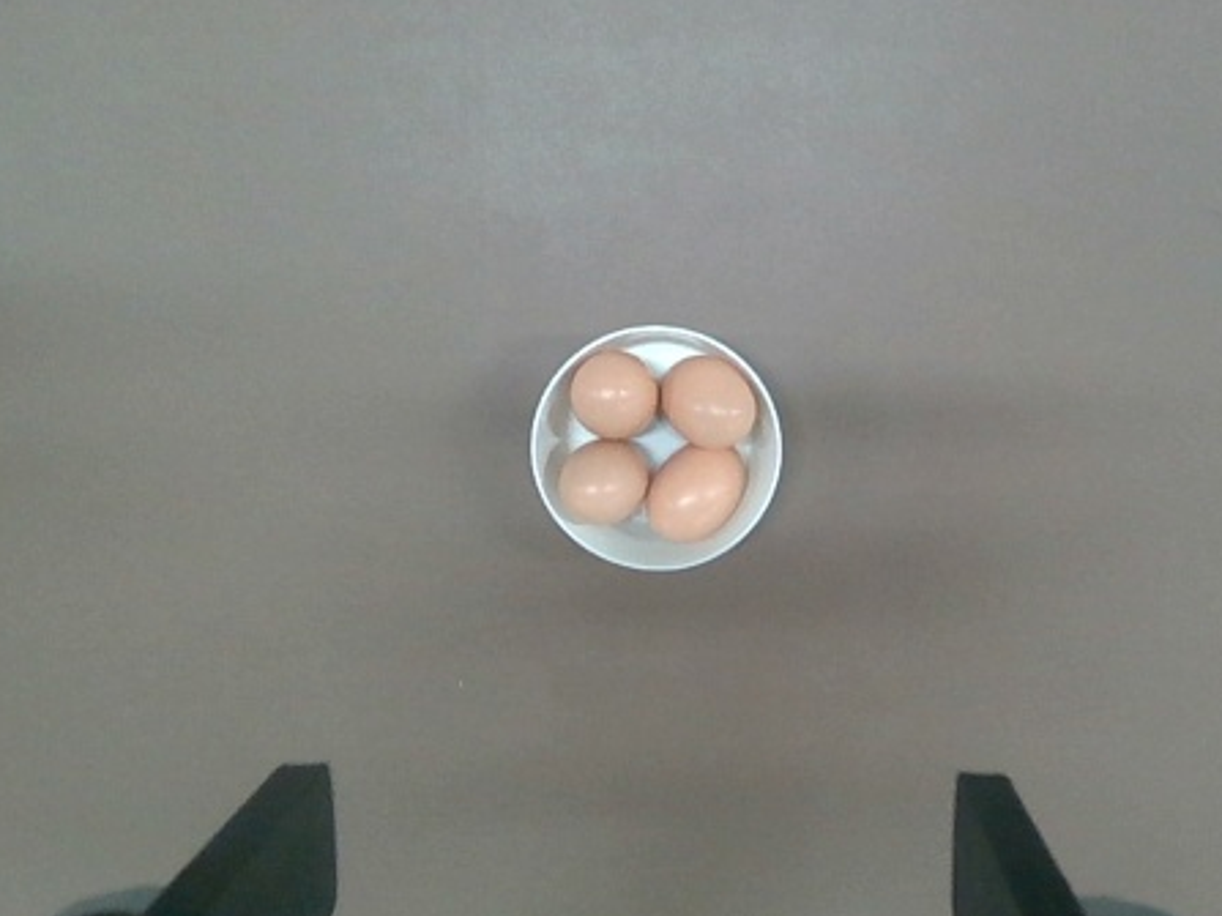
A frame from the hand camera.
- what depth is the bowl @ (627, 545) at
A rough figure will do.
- Somewhere near 52 cm.
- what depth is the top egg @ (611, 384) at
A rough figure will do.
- 50 cm, roughly.
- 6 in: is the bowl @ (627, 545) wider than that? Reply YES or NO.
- NO
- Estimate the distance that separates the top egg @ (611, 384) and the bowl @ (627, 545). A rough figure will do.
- Close to 8 cm.
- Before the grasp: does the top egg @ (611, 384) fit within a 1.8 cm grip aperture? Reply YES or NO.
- NO
